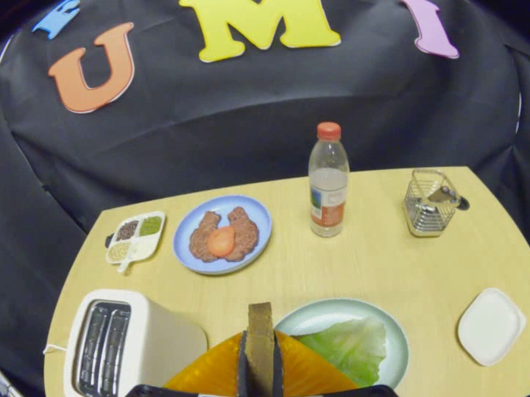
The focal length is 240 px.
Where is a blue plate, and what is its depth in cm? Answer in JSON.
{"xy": [219, 205], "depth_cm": 53.1}
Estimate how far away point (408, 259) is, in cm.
37.1
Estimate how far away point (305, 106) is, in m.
0.544
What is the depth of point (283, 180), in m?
0.602
